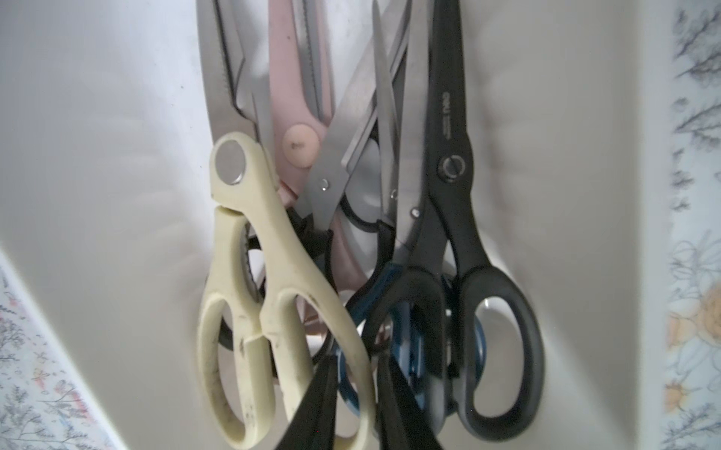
To line the gripper up with the black scissors near [447, 221], it should move 33 millimetres right and 47 millimetres up.
The black scissors near [447, 221] lies ahead of the gripper tips, along the gripper axis, by 23 millimetres.
